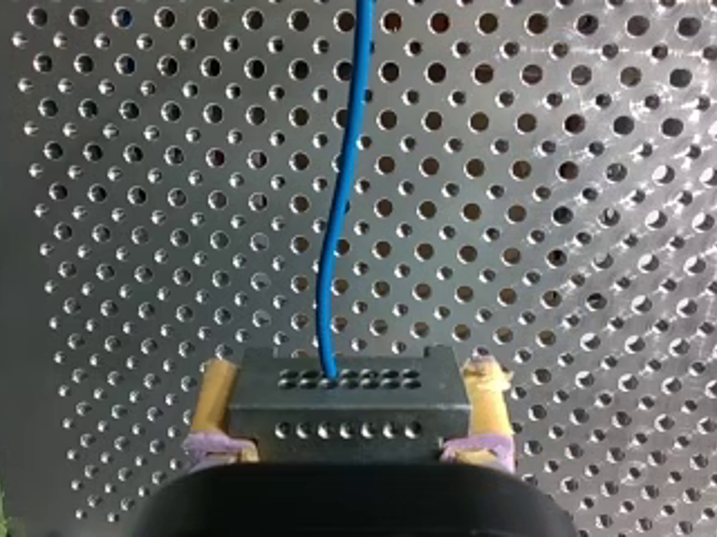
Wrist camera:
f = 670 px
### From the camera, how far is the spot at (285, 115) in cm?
roughly 30.9 cm

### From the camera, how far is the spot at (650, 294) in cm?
roughly 31.6 cm

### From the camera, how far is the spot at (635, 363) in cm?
roughly 32.7 cm

